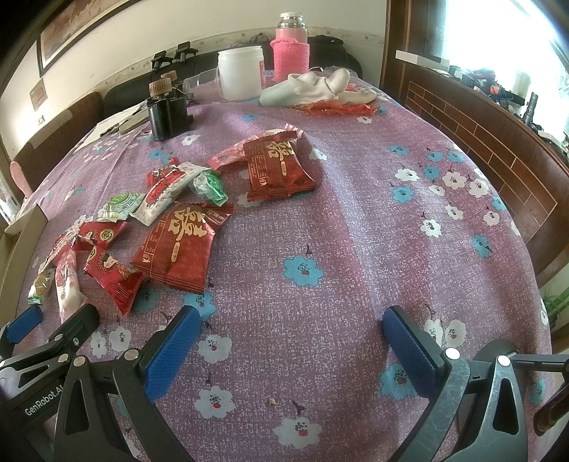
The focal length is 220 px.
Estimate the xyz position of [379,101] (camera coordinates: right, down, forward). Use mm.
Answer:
(135, -217, 259)

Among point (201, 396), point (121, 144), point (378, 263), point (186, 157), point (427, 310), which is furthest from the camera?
point (121, 144)

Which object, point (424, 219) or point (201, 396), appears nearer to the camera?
point (201, 396)

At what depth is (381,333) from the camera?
4.01 inches

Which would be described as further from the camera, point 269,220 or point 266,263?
point 269,220

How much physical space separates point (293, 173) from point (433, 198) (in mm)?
127

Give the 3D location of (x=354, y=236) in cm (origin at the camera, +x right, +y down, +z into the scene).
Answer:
(4.2, -0.5, 13.9)

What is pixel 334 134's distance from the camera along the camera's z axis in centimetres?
22.5

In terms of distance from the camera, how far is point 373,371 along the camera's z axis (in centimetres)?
9.0

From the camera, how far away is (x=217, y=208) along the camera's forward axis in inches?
5.54

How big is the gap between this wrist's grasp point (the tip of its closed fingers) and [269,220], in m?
0.059

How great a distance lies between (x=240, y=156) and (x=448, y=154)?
22.1cm

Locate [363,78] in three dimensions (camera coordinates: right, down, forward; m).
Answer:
(0.521, -1.178, 1.152)

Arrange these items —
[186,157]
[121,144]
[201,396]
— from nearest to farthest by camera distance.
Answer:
[201,396], [186,157], [121,144]

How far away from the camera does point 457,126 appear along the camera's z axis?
1.845ft

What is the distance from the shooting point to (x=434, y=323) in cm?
10.1

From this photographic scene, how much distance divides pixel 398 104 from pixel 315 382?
452 millimetres

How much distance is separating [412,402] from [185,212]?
0.169 meters

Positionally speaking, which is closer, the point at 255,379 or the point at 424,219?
the point at 255,379

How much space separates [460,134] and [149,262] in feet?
3.126

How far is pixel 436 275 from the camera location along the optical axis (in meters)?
0.120

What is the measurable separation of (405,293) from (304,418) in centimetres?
8.8

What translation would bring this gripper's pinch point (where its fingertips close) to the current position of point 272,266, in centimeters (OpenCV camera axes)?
(-1.2, -2.3, 0.0)

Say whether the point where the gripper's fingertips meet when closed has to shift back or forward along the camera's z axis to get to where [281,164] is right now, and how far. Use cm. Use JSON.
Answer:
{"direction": "forward", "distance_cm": 3.0}

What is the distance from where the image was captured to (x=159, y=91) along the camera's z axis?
205 mm

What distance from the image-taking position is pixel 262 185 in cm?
15.7

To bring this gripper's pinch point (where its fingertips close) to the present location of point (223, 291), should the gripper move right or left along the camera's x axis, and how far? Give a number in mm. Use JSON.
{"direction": "left", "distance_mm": 40}
